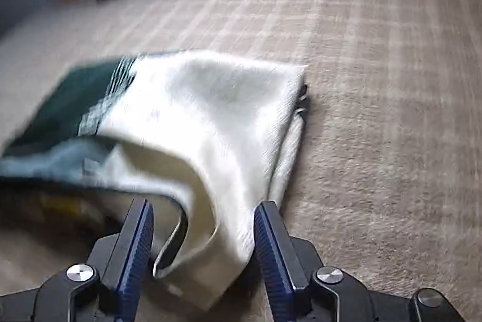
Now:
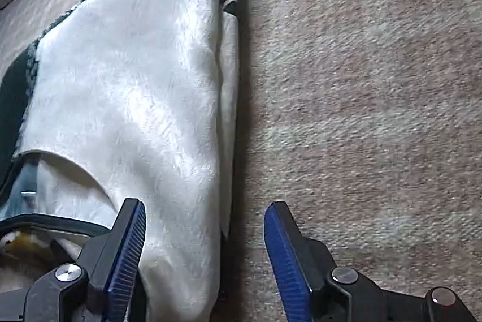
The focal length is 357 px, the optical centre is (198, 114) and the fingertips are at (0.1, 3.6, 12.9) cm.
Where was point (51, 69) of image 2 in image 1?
[146, 87]
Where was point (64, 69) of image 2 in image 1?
[157, 97]
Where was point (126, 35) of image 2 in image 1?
[218, 96]
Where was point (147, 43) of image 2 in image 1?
[232, 111]
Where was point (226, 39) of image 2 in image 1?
[292, 134]
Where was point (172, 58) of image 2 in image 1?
[250, 131]
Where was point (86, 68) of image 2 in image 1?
[179, 101]
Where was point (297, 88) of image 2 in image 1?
[328, 184]
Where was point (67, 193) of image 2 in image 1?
[132, 179]
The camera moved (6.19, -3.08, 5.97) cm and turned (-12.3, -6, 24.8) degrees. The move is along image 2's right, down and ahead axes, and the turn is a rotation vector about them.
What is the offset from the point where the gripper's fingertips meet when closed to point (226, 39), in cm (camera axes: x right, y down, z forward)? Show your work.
In image 1: (292, 134)
Lens distortion: small
Corrected for the turn = (292, 134) rotated by (12.3, 6, -24.8) degrees = (318, 6)
Disparity in x = 318 − 226 = 92 px
Pixels from centre = 318 − 198 = 120 px
Depth = (focal length × move right − pixels from centre × move ahead) ÷ disparity = (357 × 6.19 − 120 × 5.97) ÷ 92 = (2209.83 − 716.4) ÷ 92 = 1493.43 ÷ 92 = 16.2 cm
Right of the camera = (x − centre x) × depth ÷ focal length = (226 − 198) × 16.2 ÷ 357 = 1.3 cm
Down from the camera = (y − centre y) × depth ÷ focal length = (39 − 114) × 16.2 ÷ 357 = -3.4 cm
From the fingertips = (right, down, depth) − fingertips = (1.3, -3.4, 16.2) − (0.1, 3.6, 12.9) = (1.2, -7.0, 3.3) cm
Between the fingers? no
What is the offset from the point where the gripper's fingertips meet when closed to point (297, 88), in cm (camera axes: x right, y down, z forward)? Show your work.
In image 1: (328, 184)
Lens distortion: too large to triangulate
Depth by eye ≈ 13.4 cm
Right of the camera = (x − centre x) × depth ÷ focal length = (297 − 198) × 13.4 ÷ 357 = 3.7 cm
Down from the camera = (y − centre y) × depth ÷ focal length = (88 − 114) × 13.4 ÷ 357 = -1.0 cm
From the fingertips = (right, down, depth) − fingertips = (3.7, -1.0, 13.4) − (0.1, 3.6, 12.9) = (3.6, -4.6, 0.5) cm
Between the fingers? no
